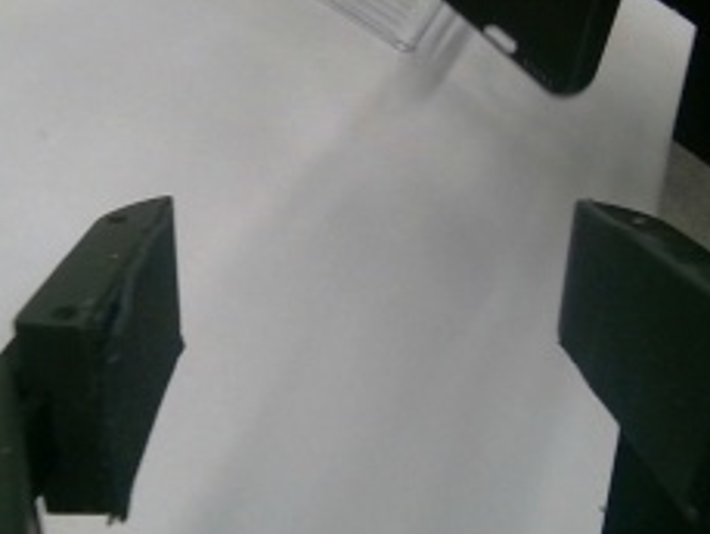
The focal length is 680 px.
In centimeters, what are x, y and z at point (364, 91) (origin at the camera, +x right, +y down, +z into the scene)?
(0.4, -8.5, 32.5)

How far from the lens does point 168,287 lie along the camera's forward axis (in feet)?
0.332

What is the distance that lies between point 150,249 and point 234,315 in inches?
5.76

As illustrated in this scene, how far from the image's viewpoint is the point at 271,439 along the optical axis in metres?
0.219

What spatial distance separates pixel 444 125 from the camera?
1.102 ft

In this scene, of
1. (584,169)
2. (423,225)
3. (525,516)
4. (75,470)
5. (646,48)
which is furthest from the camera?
(646,48)

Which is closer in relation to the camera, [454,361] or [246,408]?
[246,408]

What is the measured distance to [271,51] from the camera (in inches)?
12.34

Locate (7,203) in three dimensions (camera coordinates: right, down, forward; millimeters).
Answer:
(-119, -22, 221)

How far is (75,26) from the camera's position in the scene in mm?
274

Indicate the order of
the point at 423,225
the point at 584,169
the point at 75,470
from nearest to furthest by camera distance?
the point at 75,470 → the point at 423,225 → the point at 584,169

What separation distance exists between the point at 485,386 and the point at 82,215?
0.162 m

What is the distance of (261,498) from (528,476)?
101 millimetres

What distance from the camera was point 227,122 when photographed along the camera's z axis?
28.0cm

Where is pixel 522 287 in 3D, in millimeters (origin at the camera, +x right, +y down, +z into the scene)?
(72, 8, 299)

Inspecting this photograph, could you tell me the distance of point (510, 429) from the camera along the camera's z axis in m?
0.259

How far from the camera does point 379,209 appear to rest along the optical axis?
0.948 ft

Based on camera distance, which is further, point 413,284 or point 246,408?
point 413,284

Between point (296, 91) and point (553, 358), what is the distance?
0.162m

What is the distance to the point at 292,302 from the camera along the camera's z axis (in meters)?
0.248

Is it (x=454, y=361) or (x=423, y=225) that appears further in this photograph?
(x=423, y=225)

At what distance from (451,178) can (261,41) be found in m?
0.110
